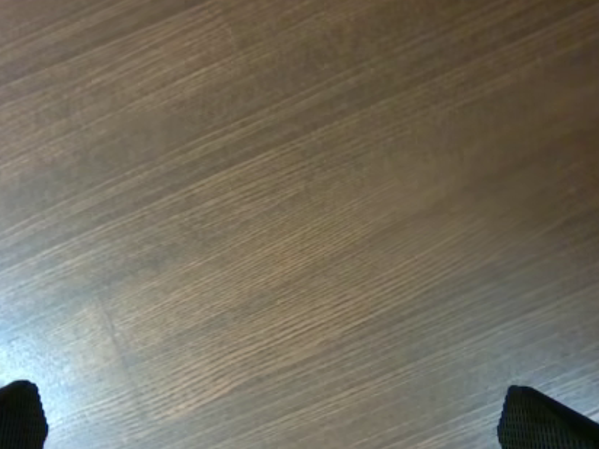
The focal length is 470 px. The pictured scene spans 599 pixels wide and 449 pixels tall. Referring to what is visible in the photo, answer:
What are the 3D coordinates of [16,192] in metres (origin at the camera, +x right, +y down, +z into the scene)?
(-0.203, -0.023, 0.326)

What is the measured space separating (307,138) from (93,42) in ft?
0.557

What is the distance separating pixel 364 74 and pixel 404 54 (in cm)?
3.2

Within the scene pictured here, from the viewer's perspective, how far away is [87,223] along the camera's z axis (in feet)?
1.067

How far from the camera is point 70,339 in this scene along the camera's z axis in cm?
31.9

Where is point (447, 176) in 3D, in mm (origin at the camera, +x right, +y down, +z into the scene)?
(100, -33, 328)

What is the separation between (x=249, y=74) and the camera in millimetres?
333

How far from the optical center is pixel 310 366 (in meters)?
0.319

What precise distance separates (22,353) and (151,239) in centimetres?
12.3

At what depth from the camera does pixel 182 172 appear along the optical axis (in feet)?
1.076

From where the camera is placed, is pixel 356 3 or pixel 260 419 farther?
pixel 356 3

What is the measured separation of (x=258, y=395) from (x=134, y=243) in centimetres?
13.6

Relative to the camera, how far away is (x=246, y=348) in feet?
1.049

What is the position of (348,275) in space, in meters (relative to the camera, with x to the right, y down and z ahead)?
(0.033, 0.035, 0.323)

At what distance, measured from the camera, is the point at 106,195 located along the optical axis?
327 millimetres

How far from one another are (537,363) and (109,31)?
0.376m

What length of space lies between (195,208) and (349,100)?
5.14 inches

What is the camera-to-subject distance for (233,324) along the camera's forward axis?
1.052 ft

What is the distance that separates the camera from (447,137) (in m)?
0.330
